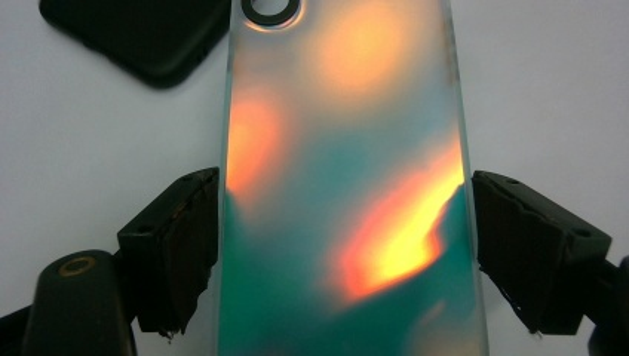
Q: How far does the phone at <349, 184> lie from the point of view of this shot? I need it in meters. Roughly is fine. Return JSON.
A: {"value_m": 0.08}
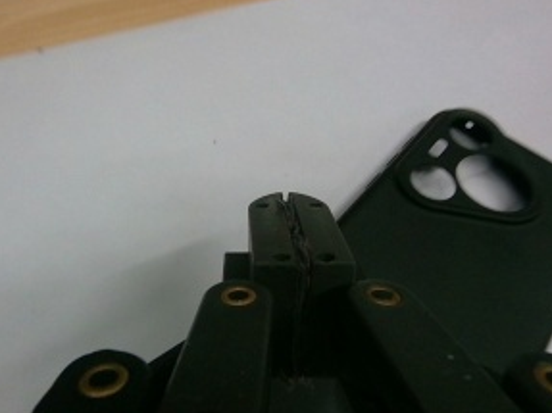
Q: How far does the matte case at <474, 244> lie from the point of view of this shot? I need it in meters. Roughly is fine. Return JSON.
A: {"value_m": 0.15}
